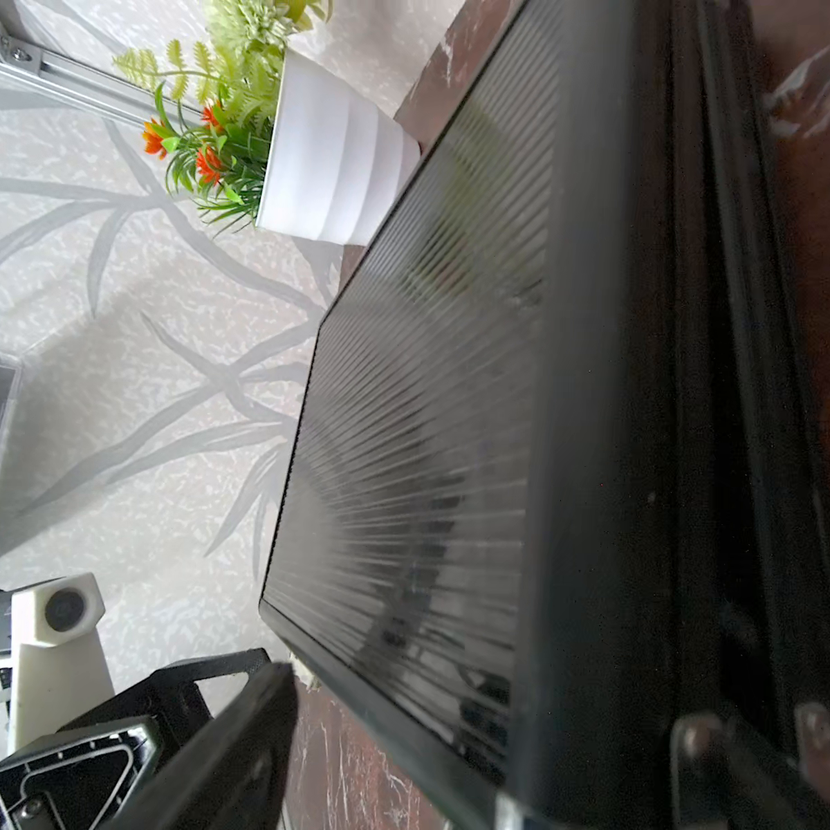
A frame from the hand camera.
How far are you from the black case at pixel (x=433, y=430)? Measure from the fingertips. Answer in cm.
7.0
